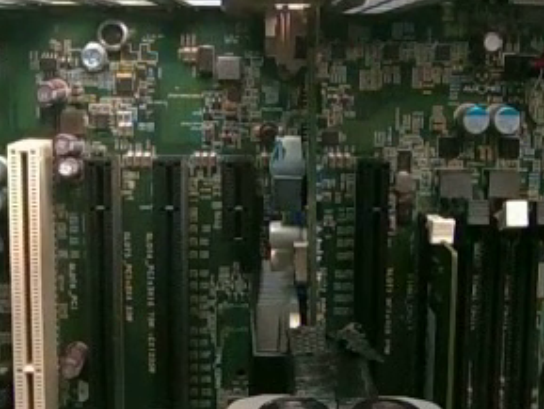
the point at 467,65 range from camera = 22.1 centimeters
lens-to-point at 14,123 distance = 22.5 centimeters
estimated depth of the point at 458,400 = 23.9 centimeters
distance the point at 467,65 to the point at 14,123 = 13.9 centimeters
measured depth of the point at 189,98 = 22.4 centimeters
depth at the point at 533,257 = 23.0 centimeters
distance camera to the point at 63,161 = 21.9 centimeters
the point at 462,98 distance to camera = 22.3 centimeters
